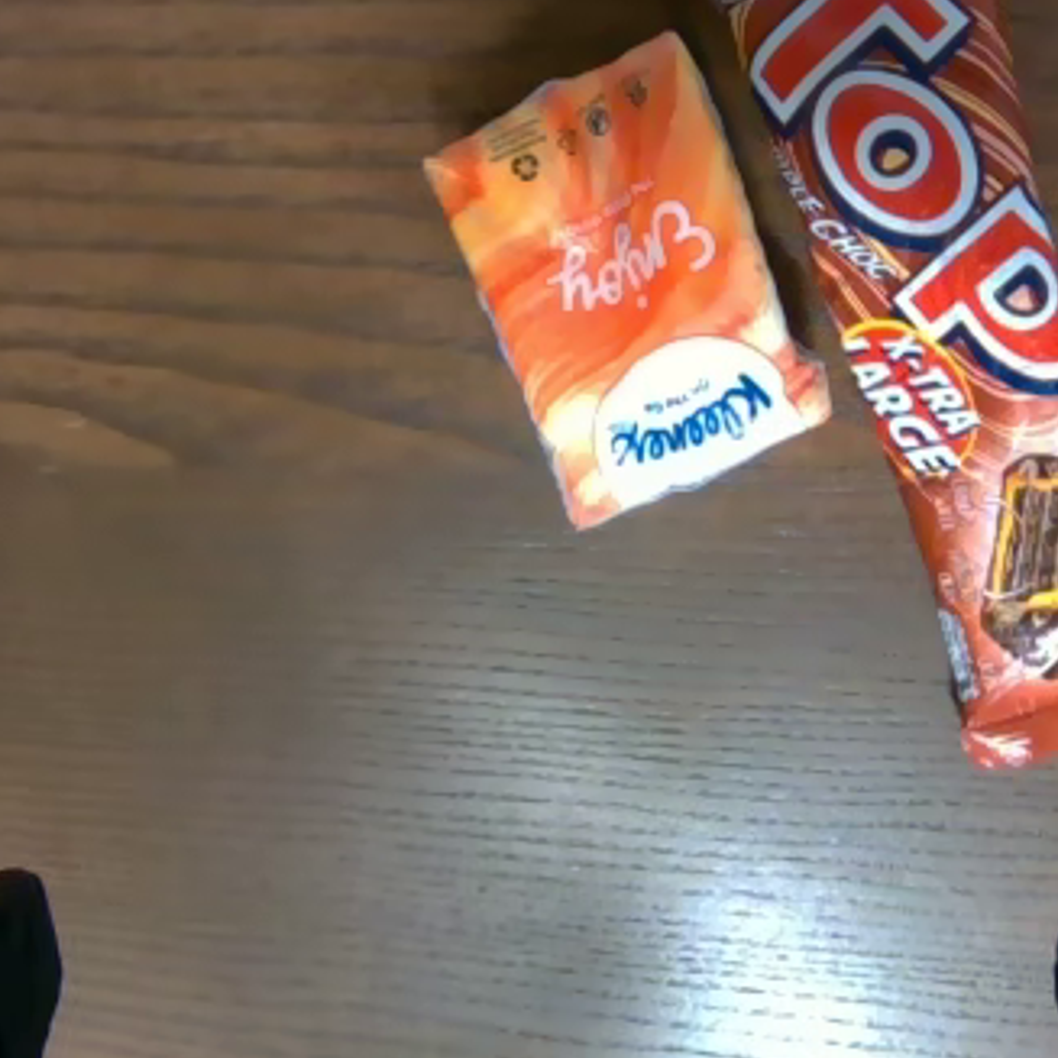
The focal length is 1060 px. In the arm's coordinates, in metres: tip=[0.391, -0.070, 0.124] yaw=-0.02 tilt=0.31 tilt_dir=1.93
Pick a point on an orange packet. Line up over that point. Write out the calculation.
Orange packet: pixel (587, 189)
Going straight down, the gripper lands at: (622, 615)
Gap right in the picture ≈ -0.007 m
Gap up in the picture ≈ 0.082 m
Picture right, in the arm's axes = (cos(yaw), sin(yaw)) = (cos(-0.02), sin(-0.02)) = (1.000, -0.020)
Picture up, in the arm's axes = (-sin(yaw), cos(yaw)) = (0.020, 1.000)
Move = gap right × picture right + gap up × picture up = -0.007 × (1.000, -0.020) + 0.082 × (0.020, 1.000) = (-0.005, 0.082) m
Target = tip + move = (0.391, -0.070) + (-0.005, 0.082) = (0.386, 0.012) m
Distance to move = √((-0.005)² + 0.082²) = 0.082 m
Lined up already (within 0.02 m)? 0.082 ≥ 0.02, so no
